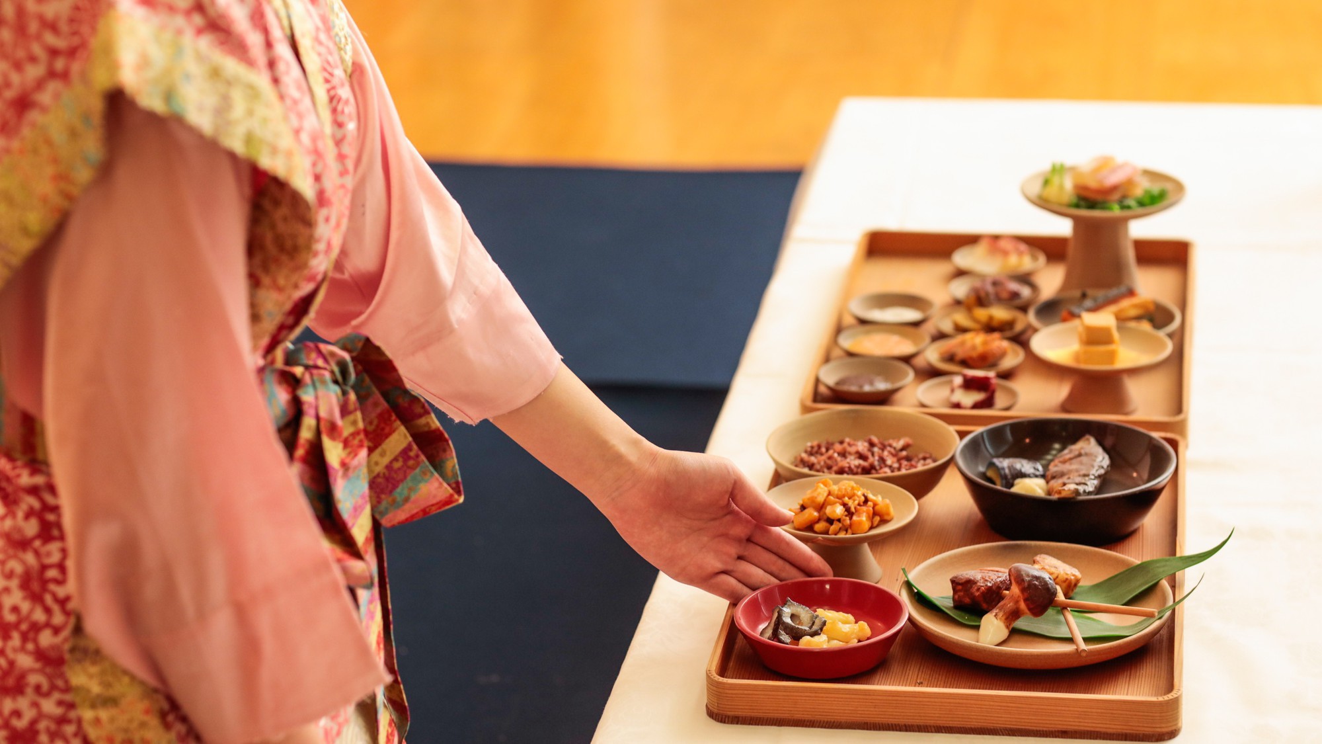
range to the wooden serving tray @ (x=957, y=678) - 145 cm
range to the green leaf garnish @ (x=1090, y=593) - 151 cm
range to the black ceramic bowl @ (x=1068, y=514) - 159 cm
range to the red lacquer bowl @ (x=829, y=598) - 152 cm
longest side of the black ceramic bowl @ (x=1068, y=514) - 17 cm
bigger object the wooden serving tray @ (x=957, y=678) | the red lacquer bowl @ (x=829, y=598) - the wooden serving tray
